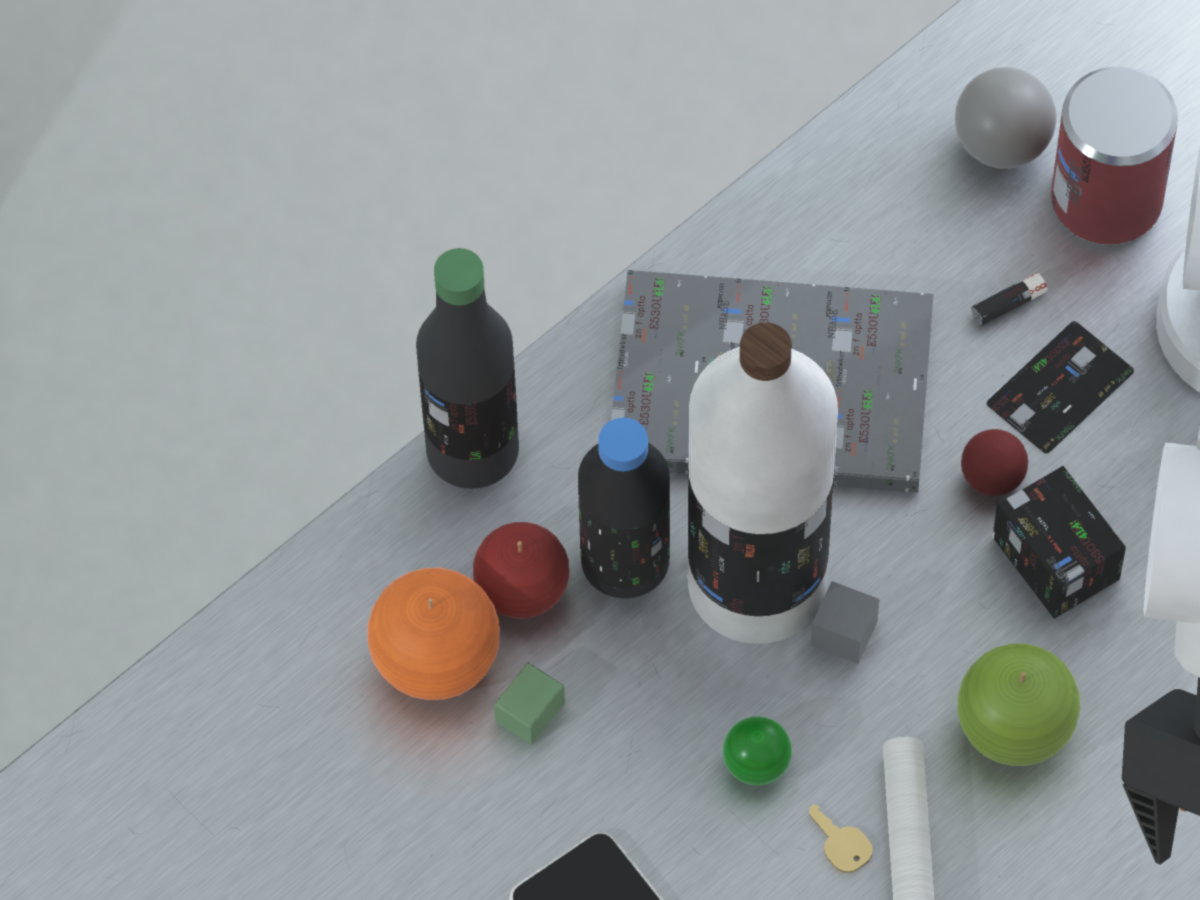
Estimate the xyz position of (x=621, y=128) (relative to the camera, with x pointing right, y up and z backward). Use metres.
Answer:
(0.019, 0.286, -4.332)

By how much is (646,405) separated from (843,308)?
14.6 cm

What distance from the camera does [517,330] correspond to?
4239 mm

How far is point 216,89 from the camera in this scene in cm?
435.6

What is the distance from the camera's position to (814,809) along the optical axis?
9.858ft

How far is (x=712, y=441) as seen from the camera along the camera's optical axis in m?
2.856

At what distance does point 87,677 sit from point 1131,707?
1.301m

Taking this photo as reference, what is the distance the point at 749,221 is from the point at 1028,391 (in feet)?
0.721

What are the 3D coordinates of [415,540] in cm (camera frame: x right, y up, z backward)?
(-11.7, -5.8, -309.7)

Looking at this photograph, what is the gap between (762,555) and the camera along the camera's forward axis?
116.11 inches

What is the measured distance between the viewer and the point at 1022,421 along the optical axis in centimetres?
313.0

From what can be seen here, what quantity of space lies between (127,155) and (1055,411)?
1410 millimetres

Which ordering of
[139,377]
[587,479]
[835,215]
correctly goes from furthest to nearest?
[139,377]
[835,215]
[587,479]

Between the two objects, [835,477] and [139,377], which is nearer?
[835,477]

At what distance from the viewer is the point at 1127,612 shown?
10.064 feet

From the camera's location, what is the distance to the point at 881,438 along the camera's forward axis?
10.196ft

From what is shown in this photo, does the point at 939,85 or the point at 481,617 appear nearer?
the point at 481,617

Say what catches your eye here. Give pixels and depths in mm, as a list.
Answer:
- battery (1009, 299): 3157 mm
- block (844, 622): 3031 mm
